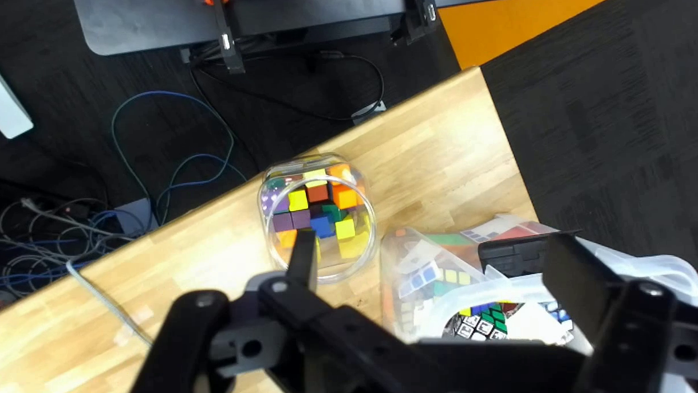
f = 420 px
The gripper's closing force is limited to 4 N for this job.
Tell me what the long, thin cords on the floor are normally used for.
Cables like these normally carry power or data between devices.

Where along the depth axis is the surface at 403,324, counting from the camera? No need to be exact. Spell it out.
five hundred fifty-eight millimetres

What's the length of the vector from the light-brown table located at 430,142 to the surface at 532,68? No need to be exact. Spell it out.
nine hundred eighty-five millimetres

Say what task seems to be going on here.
The gripper seems to be handling or sorting puzzle cubes kept in clear containers, though the exact step isn't clear.

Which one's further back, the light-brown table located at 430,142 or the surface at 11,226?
the surface at 11,226

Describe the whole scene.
A light wooden surface runs diagonally across the view, holding a round clear container of colourful blocky pieces and a larger clear plastic container with more colourful items. Black gripper parts fill the bottom edge of the photo. Beyond the wood are a dark floor with tangled cables, a dark panel at the top and an orange surface beside it.

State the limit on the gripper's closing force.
The closing force is limited to 4 N.

